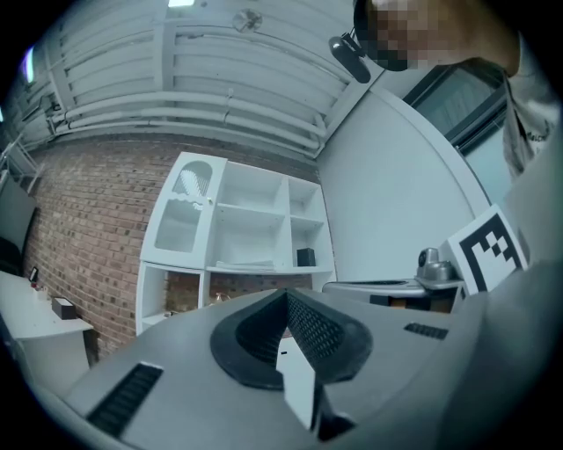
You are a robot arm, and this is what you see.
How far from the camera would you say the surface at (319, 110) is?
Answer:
1245 mm
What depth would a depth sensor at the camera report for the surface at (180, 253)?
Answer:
469 mm
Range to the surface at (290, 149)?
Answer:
1397 mm
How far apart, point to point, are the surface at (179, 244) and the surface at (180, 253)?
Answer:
44 mm
